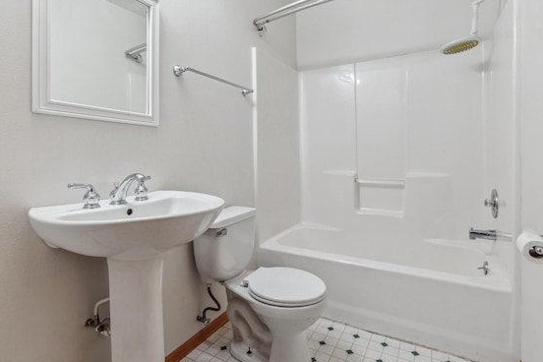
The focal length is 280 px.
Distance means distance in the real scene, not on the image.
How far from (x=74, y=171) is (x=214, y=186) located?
78 centimetres

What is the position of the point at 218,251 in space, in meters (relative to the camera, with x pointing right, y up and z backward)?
(-0.28, -0.37, -1.45)

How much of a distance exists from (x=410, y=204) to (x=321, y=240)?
798mm

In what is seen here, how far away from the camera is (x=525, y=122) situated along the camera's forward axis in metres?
1.27

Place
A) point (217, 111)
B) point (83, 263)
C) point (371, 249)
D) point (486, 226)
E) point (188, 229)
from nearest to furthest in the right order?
point (188, 229) < point (83, 263) < point (217, 111) < point (486, 226) < point (371, 249)

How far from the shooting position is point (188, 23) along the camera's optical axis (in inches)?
57.3

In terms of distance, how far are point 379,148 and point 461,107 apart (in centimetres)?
63

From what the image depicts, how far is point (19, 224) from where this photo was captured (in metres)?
0.87

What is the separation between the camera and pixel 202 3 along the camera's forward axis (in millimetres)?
1536

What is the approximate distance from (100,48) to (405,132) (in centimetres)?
211

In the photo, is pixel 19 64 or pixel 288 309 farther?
pixel 288 309

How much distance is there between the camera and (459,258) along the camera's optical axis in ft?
6.71

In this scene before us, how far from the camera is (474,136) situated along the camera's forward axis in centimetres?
202

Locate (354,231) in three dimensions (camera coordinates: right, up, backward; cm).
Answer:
(72, -44, -245)

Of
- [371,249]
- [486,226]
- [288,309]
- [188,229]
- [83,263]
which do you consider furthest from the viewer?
[371,249]

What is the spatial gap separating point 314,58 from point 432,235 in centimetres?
181

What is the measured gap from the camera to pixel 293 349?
136cm

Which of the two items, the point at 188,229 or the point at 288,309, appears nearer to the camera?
the point at 188,229

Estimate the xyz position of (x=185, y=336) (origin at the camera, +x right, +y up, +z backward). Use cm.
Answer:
(-46, -83, -150)

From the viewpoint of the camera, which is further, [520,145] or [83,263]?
[520,145]

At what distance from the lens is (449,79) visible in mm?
2076

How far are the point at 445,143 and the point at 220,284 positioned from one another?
6.23 ft

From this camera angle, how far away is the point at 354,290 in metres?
1.74
